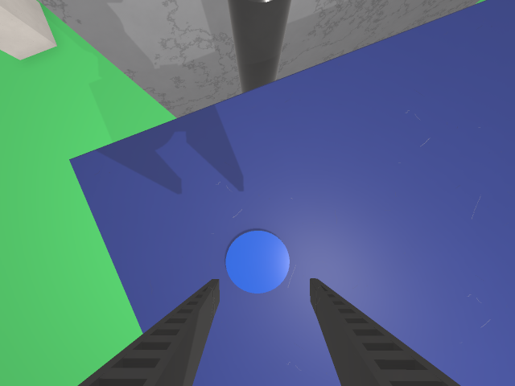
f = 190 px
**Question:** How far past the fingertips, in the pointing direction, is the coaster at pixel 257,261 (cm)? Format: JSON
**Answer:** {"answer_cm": 11.6}

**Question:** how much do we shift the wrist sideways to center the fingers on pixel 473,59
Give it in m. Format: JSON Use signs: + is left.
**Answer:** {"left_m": -0.274}

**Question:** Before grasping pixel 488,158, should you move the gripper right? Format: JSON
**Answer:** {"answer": true}

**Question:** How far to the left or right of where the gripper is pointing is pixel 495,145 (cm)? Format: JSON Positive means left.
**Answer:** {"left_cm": -30.9}

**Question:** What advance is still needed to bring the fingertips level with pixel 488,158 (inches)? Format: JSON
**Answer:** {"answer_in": 5.2}

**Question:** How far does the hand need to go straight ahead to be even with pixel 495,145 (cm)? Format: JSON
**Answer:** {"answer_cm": 13.3}

